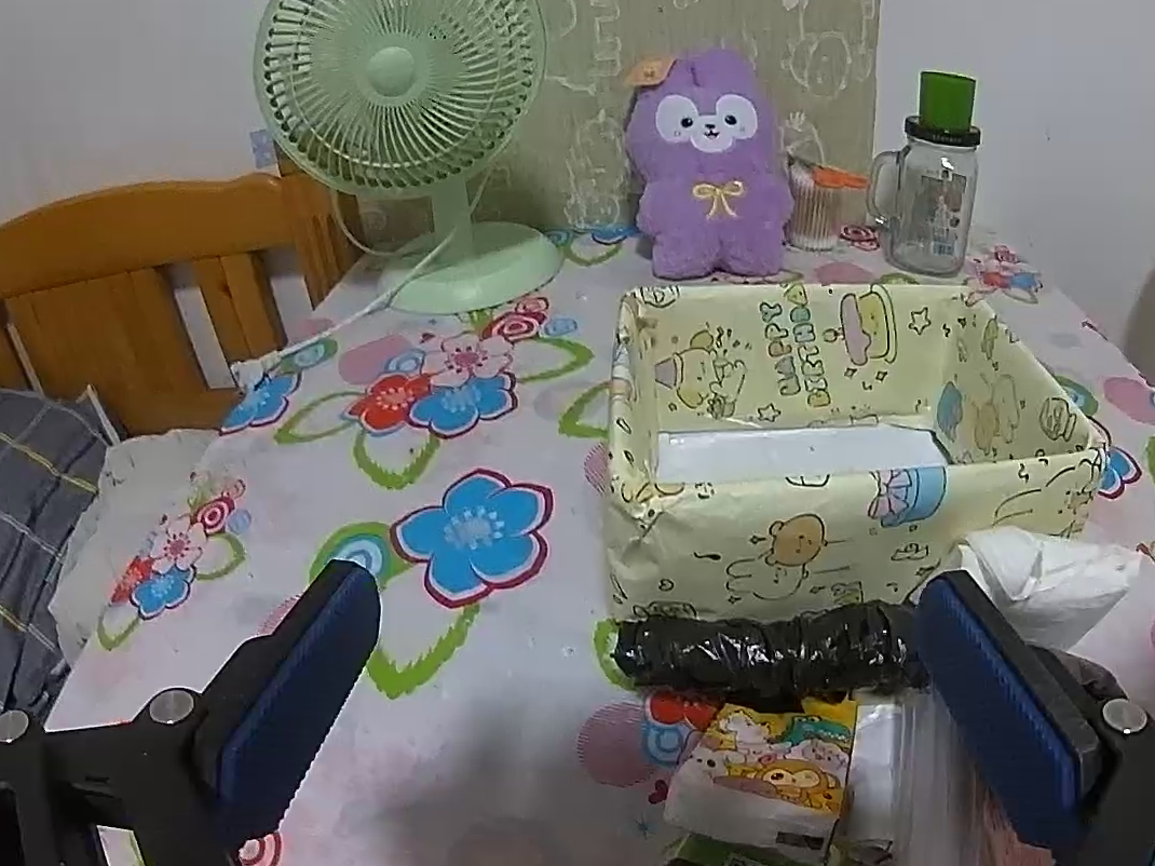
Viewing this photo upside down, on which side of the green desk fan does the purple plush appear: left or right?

left

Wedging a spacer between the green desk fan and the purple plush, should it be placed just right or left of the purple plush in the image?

left

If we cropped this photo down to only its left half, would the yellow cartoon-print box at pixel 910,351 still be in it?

no

